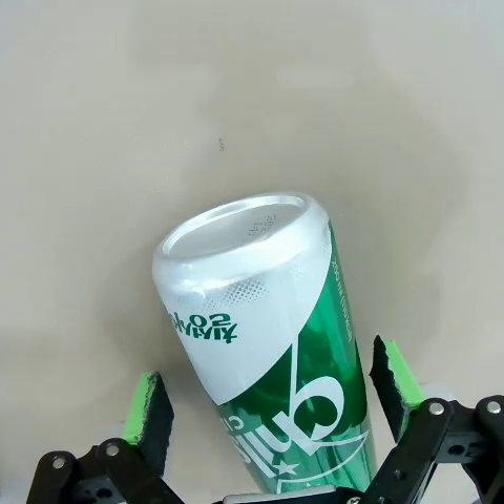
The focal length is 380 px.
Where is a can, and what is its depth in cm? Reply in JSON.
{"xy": [248, 273], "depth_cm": 9.3}
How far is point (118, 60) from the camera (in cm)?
11.0
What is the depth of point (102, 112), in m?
0.12
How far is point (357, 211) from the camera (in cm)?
13.9
